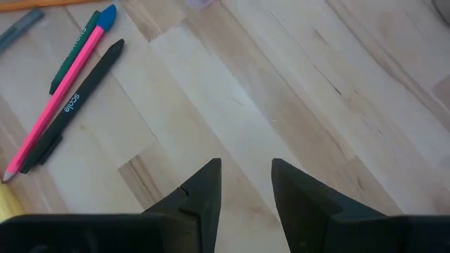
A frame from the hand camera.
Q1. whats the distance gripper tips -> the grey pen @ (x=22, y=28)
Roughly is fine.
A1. 0.26 m

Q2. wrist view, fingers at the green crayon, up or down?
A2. Up

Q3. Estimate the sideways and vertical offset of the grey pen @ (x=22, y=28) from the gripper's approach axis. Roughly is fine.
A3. Left: 0.21 m, up: 0.07 m

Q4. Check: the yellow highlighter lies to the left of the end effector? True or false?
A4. True

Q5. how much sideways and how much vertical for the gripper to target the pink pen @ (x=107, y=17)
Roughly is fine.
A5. Left: 0.12 m, up: 0.08 m

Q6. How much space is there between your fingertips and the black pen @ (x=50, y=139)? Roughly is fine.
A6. 0.19 m

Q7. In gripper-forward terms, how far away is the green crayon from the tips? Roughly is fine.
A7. 0.13 m

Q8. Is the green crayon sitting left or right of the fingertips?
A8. Left

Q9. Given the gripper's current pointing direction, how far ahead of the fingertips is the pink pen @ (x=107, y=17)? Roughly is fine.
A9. 0.14 m

